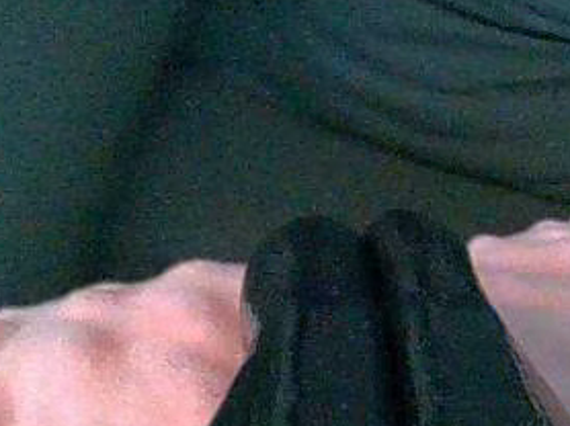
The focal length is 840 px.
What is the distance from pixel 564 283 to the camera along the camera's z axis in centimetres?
16.2

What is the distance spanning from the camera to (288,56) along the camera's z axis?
699mm

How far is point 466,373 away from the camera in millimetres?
66

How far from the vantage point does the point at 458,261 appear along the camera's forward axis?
0.086 metres

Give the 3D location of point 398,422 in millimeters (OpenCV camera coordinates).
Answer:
(9, 17, 66)

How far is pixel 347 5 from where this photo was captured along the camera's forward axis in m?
0.684

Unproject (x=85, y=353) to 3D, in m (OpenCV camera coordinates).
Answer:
(-0.035, 0.025, 0.148)

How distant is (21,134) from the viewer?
0.416 m

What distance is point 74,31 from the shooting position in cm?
47.9

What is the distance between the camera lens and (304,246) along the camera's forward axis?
9.1 cm

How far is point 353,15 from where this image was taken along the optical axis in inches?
27.03

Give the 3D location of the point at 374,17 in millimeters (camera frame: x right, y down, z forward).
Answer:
(75, -162, 689)
